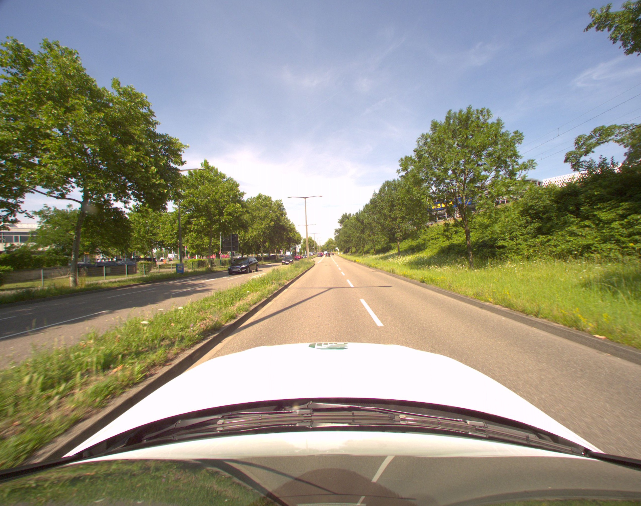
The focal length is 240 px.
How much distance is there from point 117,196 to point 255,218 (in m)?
33.5

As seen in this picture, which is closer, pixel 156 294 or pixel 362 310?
pixel 362 310

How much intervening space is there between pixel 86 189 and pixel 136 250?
141ft

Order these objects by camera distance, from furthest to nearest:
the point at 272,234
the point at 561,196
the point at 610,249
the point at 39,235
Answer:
the point at 272,234 > the point at 39,235 > the point at 561,196 > the point at 610,249

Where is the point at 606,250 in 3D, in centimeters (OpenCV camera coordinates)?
(1136, -3, 966)

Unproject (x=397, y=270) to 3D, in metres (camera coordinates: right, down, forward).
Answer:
(4.75, 1.24, 15.75)

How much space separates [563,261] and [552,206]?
621cm

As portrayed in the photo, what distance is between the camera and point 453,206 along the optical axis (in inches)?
637

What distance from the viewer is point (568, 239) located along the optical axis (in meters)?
11.4

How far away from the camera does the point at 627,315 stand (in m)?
4.07

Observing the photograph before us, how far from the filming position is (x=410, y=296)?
327 inches

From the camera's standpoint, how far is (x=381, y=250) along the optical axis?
160 feet

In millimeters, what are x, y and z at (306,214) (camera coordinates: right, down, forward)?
(-2847, -5500, 36351)

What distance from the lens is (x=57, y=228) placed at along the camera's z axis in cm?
2888

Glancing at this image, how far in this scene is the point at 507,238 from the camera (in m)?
16.1

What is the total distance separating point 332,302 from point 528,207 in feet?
54.1

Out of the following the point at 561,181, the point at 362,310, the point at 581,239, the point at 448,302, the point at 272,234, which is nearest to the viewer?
the point at 362,310

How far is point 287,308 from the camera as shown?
682cm

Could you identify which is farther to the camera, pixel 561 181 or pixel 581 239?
pixel 561 181

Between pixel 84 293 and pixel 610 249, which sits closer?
pixel 610 249

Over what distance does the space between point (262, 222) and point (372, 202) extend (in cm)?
2795

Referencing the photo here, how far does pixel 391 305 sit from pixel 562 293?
3.74m

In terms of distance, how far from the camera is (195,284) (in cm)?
1477
